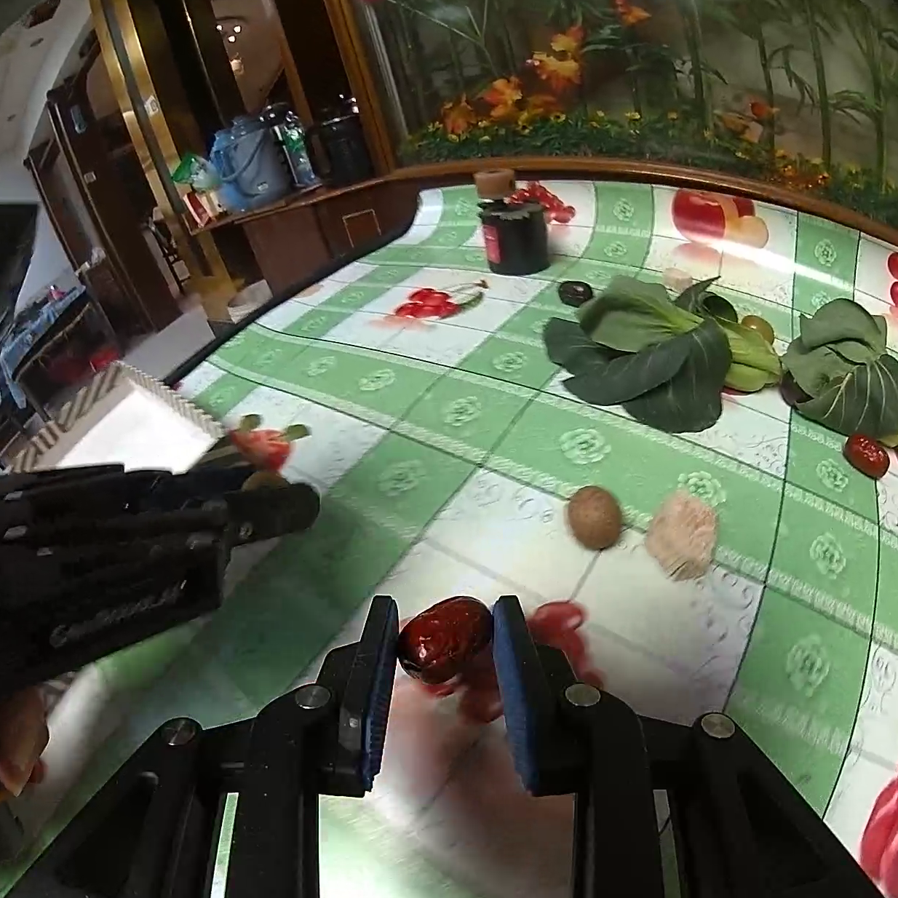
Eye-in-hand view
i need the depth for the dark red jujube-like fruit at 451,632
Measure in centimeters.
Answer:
It's about 11.2 centimeters away.
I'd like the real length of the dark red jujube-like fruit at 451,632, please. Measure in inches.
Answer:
Roughly 1.1 inches.
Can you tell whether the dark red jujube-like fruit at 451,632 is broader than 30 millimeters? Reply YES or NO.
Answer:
NO
